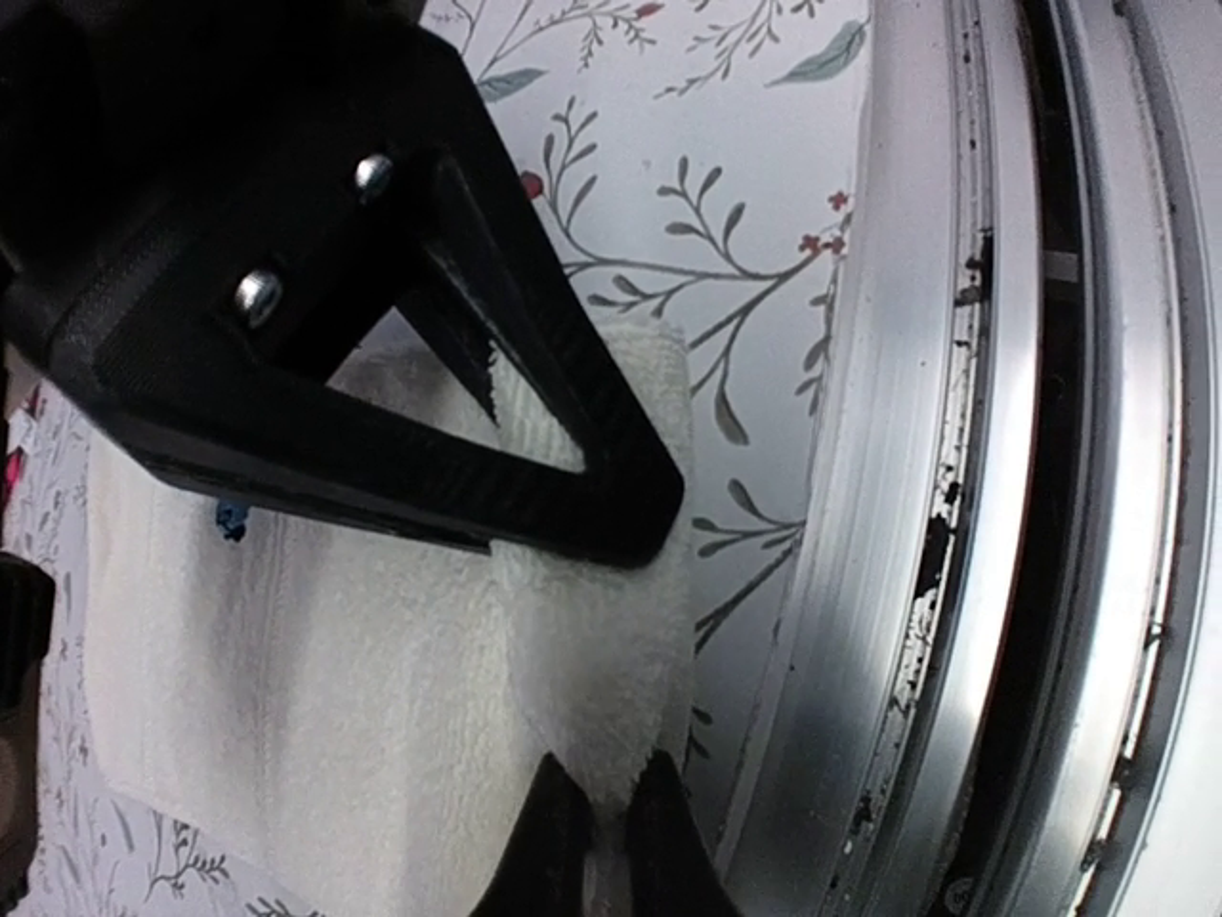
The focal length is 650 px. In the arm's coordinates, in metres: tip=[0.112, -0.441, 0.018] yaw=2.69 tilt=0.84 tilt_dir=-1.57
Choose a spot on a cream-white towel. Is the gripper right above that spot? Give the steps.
Cream-white towel: at (337, 698)
Spot straight below the gripper: (636, 766)
Error right in the picture: about -0.072 m
Error up in the picture: about 0.007 m
Picture right, in the arm's axes = (cos(yaw), sin(yaw)) = (cos(2.69), sin(2.69)) = (-0.900, 0.436)
Picture up, in the arm's axes = (-sin(yaw), cos(yaw)) = (-0.436, -0.900)
Move = error right * picture right + error up * picture up = -0.072 * (-0.900, 0.436) + 0.007 * (-0.436, -0.900) = (0.062, -0.038) m
New position = tip + move = (0.112, -0.441) + (0.062, -0.038) = (0.174, -0.479) m
Distance to move = sqrt(0.062^2 + (-0.038)^2) = 0.073 m
Lined up (within 0.02 m)? 0.073 >= 0.02, so no
